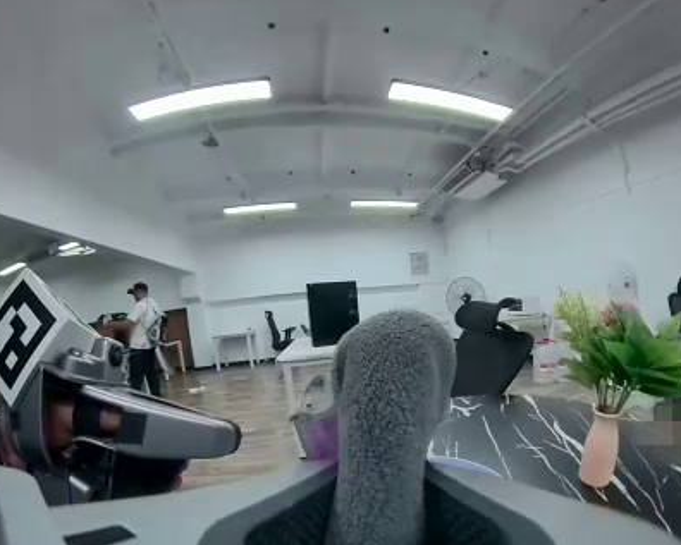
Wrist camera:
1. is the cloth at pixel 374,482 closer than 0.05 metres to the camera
No
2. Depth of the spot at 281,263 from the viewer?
Around 5.7 metres
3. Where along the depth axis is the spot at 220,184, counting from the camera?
Around 4.6 metres
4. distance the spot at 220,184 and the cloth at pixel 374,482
Around 5.2 metres
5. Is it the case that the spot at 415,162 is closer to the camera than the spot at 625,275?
No
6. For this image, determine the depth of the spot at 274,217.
Around 5.8 metres
